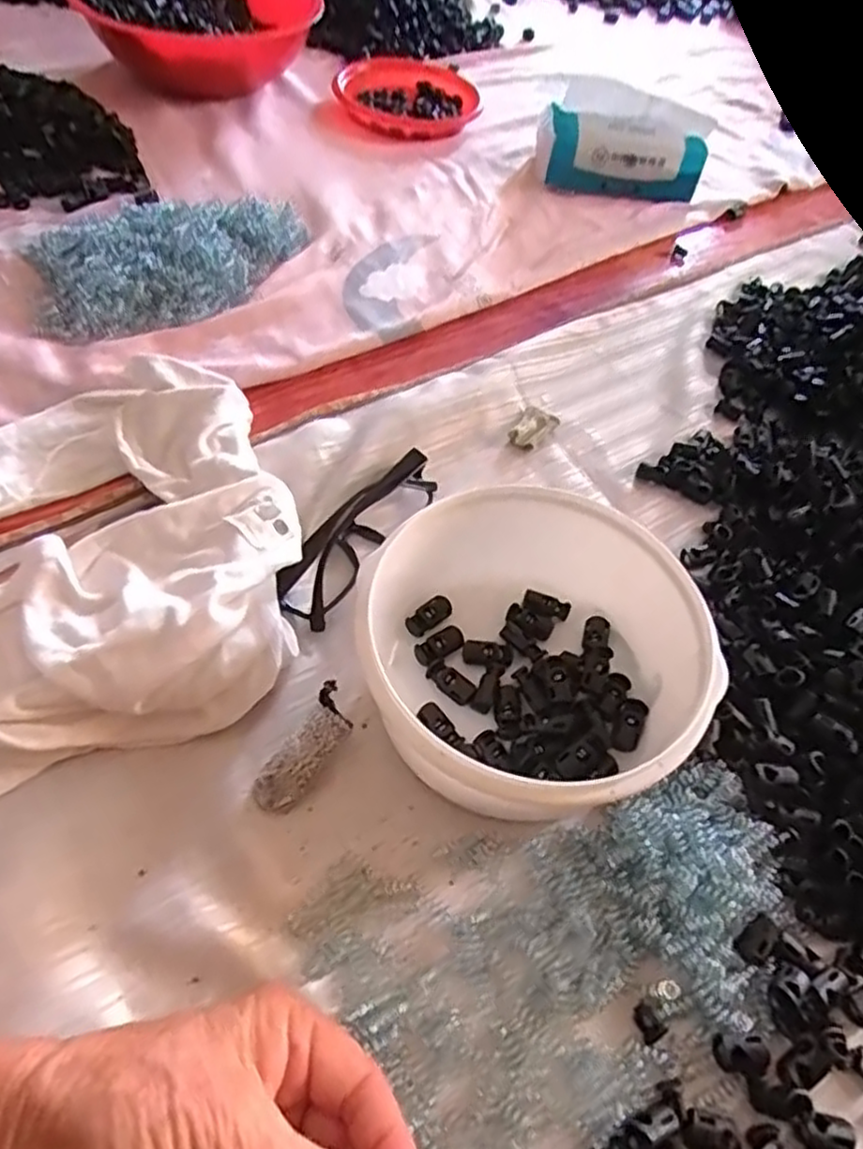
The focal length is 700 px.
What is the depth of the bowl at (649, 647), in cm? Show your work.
Endpoints: (358, 657), (724, 659)
True size ≈ 17.9 cm
Apparent size = √((724 - 358)² + (659 - 657)²) = 366 px
Depth = focal length · true size / apparent size = 700 · 17.9 / 366 = 34.2 cm
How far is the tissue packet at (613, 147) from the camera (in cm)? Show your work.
Endpoints: (538, 131), (711, 131)
True size ≈ 17.3 cm
Apparent size = 711 - 538 = 173 px
Depth = focal length · true size / apparent size = 700 · 17.3 / 173 = 70.0 cm
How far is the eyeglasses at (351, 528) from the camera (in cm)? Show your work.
Endpoints: (424, 454), (289, 614)
True size ≈ 12.3 cm
Apparent size = √((424 - 289)² + (614 - 454)²) = 209 px
Depth = focal length · true size / apparent size = 700 · 12.3 / 209 = 41.2 cm
